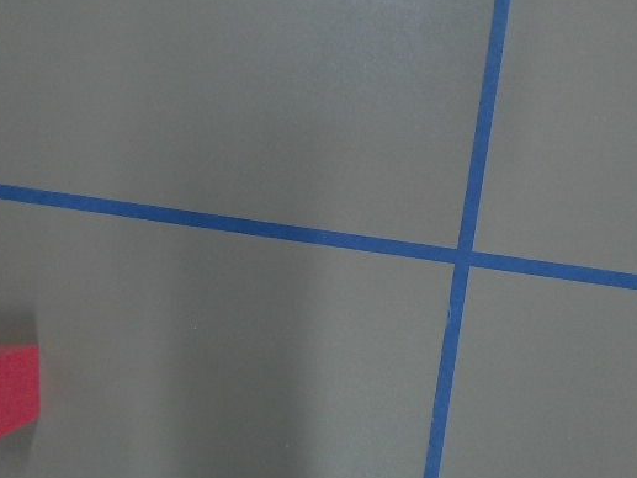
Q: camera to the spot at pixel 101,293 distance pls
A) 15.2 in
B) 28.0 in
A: A
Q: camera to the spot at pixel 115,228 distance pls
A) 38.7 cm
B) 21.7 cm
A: A
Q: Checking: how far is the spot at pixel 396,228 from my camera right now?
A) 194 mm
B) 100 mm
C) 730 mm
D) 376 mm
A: D
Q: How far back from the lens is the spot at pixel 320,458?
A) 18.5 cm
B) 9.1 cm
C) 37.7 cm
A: C
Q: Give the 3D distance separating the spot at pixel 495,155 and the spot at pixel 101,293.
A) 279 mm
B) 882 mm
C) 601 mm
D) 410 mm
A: A
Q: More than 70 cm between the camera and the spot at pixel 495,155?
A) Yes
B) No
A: B
